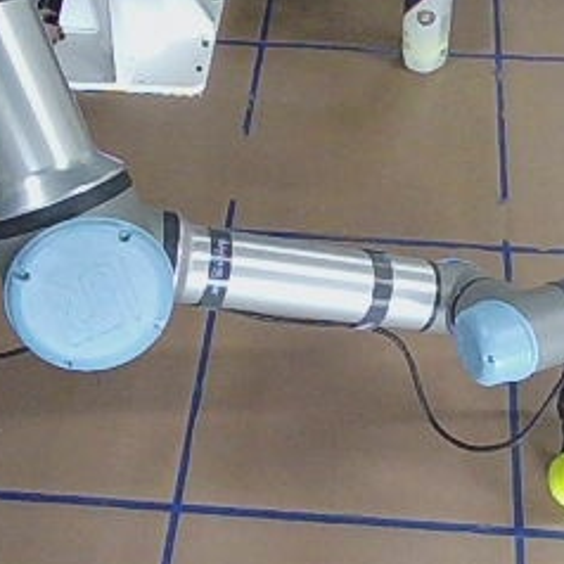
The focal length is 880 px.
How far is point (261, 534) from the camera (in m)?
1.003
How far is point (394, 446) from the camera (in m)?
1.067
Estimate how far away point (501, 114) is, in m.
1.390
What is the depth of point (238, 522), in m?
1.013
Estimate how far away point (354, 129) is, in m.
1.371
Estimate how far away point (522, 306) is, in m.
0.789
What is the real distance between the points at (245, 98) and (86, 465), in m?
0.635
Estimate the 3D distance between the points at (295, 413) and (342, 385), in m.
0.072
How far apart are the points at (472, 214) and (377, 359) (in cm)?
27.8
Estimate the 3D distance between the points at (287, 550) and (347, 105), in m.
0.710
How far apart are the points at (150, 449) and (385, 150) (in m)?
0.574
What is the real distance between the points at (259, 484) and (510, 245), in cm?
48.9
